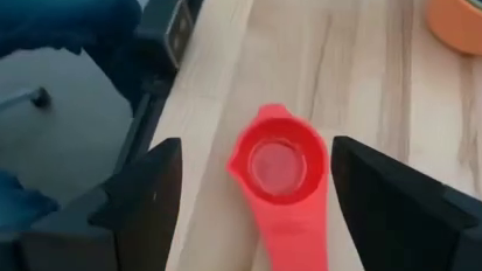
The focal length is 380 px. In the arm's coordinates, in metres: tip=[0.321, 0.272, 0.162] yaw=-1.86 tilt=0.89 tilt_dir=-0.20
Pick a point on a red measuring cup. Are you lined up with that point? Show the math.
Red measuring cup: pixel (278, 166)
Spot straight below the gripper: (260, 231)
Offset right in the picture: about 0.014 m
Offset up in the picture: about 0.044 m
Picture right, in the arm's axes = (cos(yaw), sin(yaw)) = (cos(-1.86), sin(-1.86)) = (-0.285, -0.958)
Picture up, in the arm's axes = (-sin(yaw), cos(yaw)) = (0.958, -0.285)
Move = offset right * picture right + offset up * picture up = 0.014 * (-0.285, -0.958) + 0.044 * (0.958, -0.285) = (0.038, -0.026) m
Goal = tip + move = (0.321, 0.272) + (0.038, -0.026) = (0.359, 0.246) m
Length of the move = sqrt(0.038^2 + (-0.026)^2) = 0.046 m
Lined up (within 0.02 m)? 0.046 >= 0.02, so no
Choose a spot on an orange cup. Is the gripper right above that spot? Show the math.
Orange cup: pixel (477, 33)
Spot straight below the gripper: (260, 231)
Offset right in the picture: about 0.167 m
Offset up in the picture: about 0.136 m
Picture right, in the arm's axes = (cos(yaw), sin(yaw)) = (cos(-1.86), sin(-1.86)) = (-0.285, -0.958)
Picture up, in the arm's axes = (-sin(yaw), cos(yaw)) = (0.958, -0.285)
Move = offset right * picture right + offset up * picture up = 0.167 * (-0.285, -0.958) + 0.136 * (0.958, -0.285) = (0.083, -0.199) m
Goal = tip + move = (0.321, 0.272) + (0.083, -0.199) = (0.404, 0.073) m
Length of the move = sqrt(0.083^2 + (-0.199)^2) = 0.216 m
Lined up (within 0.02 m)? 0.216 >= 0.02, so no
